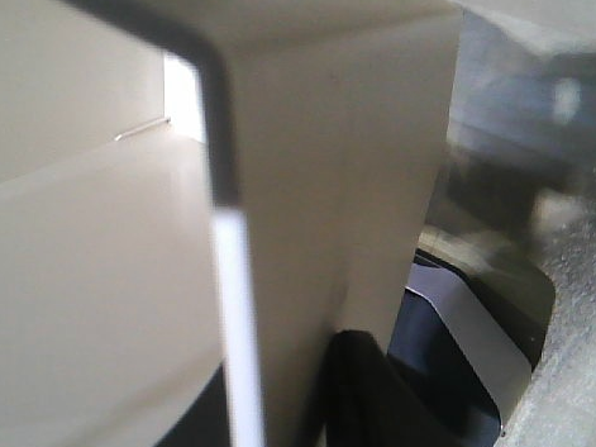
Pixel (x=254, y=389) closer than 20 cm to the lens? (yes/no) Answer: yes
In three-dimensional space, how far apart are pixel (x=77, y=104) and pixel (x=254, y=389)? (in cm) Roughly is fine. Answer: 41 cm
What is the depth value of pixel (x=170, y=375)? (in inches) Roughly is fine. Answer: 11 in
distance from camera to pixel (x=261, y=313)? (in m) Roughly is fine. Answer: 0.08 m
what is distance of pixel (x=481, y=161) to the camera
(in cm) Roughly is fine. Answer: 73 cm
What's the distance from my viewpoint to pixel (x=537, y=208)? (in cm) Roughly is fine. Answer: 71 cm
